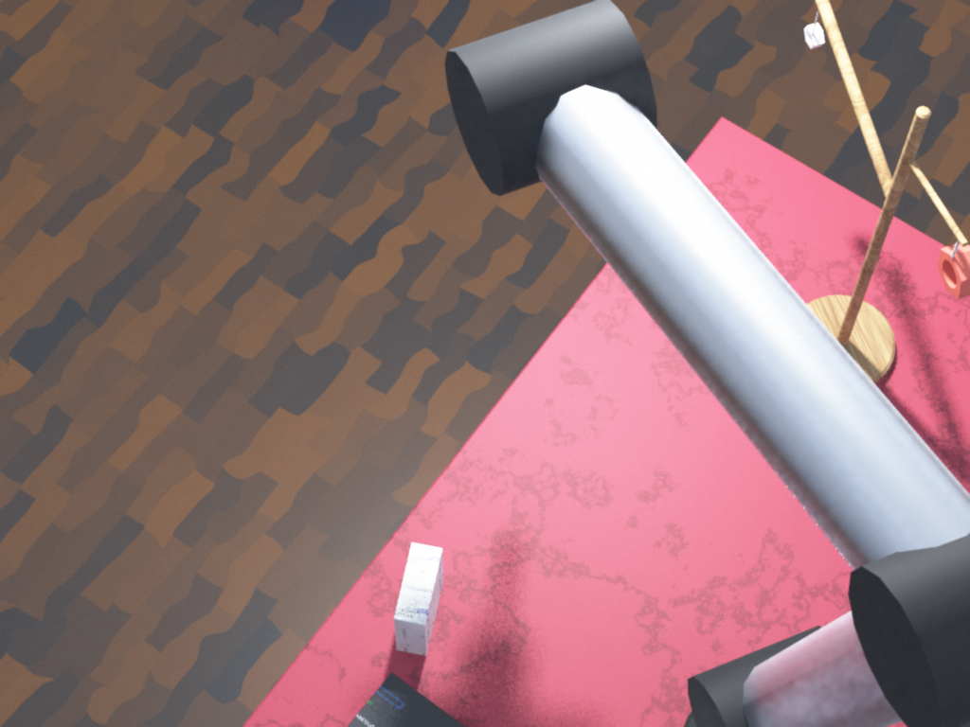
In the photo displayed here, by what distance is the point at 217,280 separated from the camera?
2.81 m

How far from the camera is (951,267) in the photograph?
1.71 m

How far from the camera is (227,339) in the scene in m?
2.77

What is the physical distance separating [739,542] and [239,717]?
2.785 ft

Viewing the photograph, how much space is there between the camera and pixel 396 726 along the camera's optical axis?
1821mm

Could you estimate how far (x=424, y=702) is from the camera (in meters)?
1.83

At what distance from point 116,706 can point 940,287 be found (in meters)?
1.14

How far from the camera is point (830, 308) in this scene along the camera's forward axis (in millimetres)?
2030

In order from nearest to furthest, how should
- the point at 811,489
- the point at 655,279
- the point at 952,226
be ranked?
the point at 811,489
the point at 655,279
the point at 952,226

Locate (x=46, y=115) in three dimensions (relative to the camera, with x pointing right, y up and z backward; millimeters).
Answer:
(-623, 353, -2924)

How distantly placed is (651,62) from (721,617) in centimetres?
126.8

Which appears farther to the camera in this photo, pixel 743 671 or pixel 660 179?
pixel 743 671

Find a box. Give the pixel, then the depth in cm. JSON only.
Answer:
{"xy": [419, 599], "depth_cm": 181.4}

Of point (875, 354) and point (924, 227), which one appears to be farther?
point (924, 227)

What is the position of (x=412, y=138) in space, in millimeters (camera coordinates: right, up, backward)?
(-103, 318, -2911)

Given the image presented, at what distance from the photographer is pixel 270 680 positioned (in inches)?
100.43

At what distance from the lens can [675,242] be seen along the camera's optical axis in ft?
4.30

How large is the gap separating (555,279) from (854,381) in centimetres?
157.2
